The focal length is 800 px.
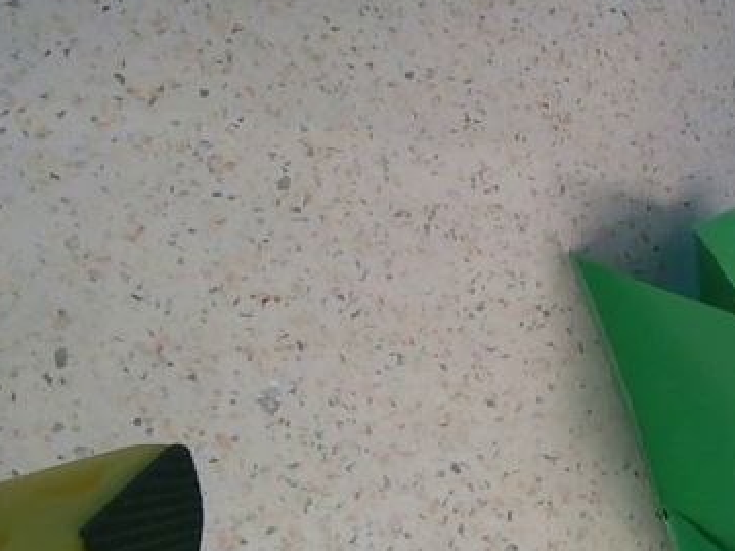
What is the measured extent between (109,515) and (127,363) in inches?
7.23

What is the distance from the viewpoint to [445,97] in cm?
29.5

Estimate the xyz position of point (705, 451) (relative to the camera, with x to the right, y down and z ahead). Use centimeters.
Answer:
(12.0, 6.3, 27.8)

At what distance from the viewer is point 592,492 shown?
0.313 metres

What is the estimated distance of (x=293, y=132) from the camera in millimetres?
275

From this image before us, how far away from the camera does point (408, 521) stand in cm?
28.7

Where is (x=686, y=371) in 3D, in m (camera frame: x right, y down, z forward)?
(0.112, 0.034, 0.272)

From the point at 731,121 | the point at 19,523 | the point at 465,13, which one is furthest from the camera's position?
the point at 731,121

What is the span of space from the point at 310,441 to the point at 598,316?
0.390 feet

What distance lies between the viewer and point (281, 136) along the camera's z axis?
0.899ft

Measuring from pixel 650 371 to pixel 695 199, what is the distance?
0.303ft

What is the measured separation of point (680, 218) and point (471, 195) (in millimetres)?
103

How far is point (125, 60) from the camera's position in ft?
0.844

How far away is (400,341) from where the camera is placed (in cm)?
28.7

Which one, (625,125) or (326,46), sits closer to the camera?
(326,46)

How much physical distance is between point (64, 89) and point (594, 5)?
20.8 cm

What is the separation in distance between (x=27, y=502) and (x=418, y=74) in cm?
23.7

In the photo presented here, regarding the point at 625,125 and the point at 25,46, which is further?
the point at 625,125

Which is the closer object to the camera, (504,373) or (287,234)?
(287,234)

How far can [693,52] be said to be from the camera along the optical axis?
33.9 cm

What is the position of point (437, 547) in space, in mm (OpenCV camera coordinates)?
(25, 95, 290)

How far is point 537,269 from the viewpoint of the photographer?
30.7 centimetres

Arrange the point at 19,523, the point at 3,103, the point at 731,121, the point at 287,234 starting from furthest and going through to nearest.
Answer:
the point at 731,121, the point at 287,234, the point at 3,103, the point at 19,523
